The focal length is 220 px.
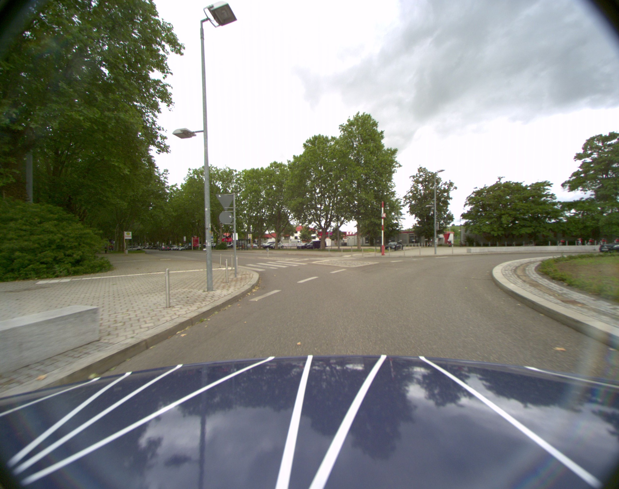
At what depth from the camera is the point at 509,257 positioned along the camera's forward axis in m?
18.2

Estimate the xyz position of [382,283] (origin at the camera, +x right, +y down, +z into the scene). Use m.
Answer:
(2.99, 1.52, 9.00)

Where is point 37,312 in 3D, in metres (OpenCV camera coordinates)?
(-6.66, 1.60, 5.31)

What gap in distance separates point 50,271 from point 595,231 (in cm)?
5637

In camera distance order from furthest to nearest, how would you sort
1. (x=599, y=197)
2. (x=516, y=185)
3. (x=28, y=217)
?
(x=516, y=185), (x=599, y=197), (x=28, y=217)

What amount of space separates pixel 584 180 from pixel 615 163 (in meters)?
3.35

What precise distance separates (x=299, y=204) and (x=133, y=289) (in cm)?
2733

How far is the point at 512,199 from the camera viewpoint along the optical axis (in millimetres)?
33513

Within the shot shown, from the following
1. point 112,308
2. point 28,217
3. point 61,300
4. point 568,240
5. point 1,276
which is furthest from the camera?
point 568,240

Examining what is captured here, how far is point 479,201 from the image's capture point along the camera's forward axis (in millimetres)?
37655

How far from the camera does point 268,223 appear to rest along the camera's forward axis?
4786 centimetres

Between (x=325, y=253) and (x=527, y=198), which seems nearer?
(x=325, y=253)

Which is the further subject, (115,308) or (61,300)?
(61,300)

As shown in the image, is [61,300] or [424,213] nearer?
[61,300]

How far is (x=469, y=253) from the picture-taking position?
2228 centimetres

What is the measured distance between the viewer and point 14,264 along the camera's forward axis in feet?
32.0

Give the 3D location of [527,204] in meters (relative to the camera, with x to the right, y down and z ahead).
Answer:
(32.40, -6.43, 32.53)

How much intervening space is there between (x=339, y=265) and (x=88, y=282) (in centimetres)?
1336

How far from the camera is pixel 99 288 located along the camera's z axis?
8.32 metres

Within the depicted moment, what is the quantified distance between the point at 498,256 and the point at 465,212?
25339mm

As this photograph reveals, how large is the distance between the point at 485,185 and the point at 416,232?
13.7 m

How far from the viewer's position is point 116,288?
8287 millimetres

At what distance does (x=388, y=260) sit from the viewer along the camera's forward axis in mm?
20208
